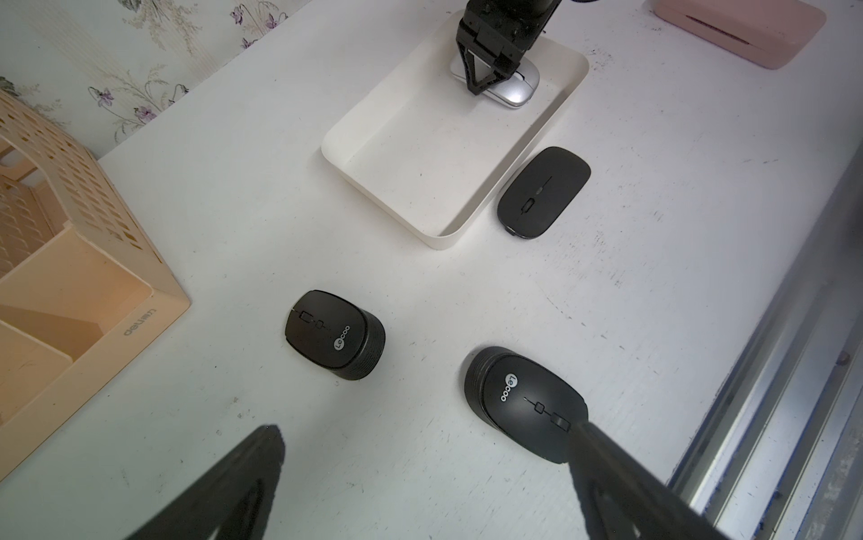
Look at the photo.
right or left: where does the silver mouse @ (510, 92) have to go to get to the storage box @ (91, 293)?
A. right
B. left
B
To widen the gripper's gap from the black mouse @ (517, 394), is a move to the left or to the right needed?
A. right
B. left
B
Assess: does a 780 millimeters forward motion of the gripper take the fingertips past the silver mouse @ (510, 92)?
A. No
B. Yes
B
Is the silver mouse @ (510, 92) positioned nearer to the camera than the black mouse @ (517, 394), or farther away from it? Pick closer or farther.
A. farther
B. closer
A
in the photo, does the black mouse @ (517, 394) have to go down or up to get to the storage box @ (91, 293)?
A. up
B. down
A
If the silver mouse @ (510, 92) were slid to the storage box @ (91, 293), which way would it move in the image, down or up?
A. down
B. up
A
